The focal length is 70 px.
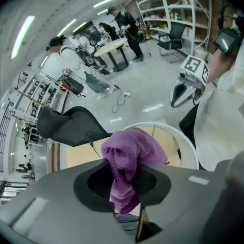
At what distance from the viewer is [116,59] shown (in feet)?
6.980

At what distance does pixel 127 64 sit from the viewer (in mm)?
1831

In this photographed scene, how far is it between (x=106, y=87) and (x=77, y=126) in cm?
168.0

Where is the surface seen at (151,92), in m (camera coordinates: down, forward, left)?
(-0.597, 1.323, -0.590)

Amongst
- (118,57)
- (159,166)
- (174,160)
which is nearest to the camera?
(159,166)

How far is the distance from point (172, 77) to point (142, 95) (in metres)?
0.774

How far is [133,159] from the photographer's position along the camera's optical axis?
0.078 metres

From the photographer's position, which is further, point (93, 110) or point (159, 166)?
point (93, 110)

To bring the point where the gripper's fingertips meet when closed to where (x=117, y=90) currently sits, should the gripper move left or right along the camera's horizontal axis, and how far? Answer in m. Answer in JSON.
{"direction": "left", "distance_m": 0.116}

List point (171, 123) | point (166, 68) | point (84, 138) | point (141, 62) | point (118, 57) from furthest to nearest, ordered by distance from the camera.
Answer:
point (118, 57)
point (141, 62)
point (166, 68)
point (171, 123)
point (84, 138)

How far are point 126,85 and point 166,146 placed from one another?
1.630 metres

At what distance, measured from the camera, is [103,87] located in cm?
179.6

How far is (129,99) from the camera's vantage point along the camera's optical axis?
151.0cm

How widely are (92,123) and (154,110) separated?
3.567ft

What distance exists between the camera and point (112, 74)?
6.508ft

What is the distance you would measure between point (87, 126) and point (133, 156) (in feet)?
1.787

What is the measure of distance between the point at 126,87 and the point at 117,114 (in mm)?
691

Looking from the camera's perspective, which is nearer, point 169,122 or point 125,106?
point 169,122

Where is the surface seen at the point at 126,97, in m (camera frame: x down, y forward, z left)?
(-0.562, 1.552, -0.114)

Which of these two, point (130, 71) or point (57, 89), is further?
point (57, 89)

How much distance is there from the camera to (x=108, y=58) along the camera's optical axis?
7.803ft

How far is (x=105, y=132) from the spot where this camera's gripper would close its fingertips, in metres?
0.540

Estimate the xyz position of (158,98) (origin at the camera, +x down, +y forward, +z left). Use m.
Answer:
(-0.432, 1.230, -0.684)

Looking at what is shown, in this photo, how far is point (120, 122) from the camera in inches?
58.07

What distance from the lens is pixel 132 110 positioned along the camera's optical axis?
141.2 cm

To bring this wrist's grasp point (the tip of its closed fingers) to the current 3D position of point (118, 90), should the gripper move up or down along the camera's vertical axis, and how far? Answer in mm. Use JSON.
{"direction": "up", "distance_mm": 855}

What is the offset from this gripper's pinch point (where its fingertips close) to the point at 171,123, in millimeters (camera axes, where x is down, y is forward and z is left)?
(-33, 930, -808)
